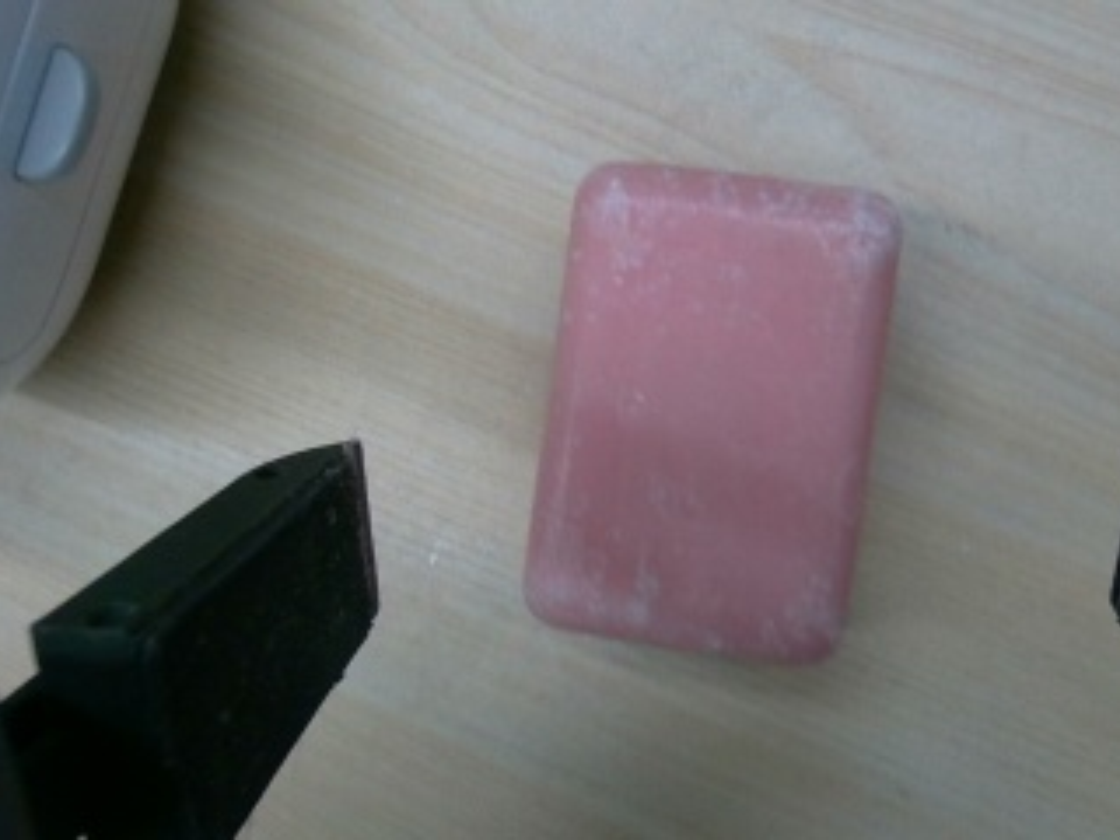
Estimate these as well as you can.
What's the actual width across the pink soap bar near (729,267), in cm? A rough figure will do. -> Around 5 cm across.
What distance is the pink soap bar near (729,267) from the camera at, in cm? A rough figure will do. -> About 12 cm.
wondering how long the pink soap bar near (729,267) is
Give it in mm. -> It comes to about 74 mm.
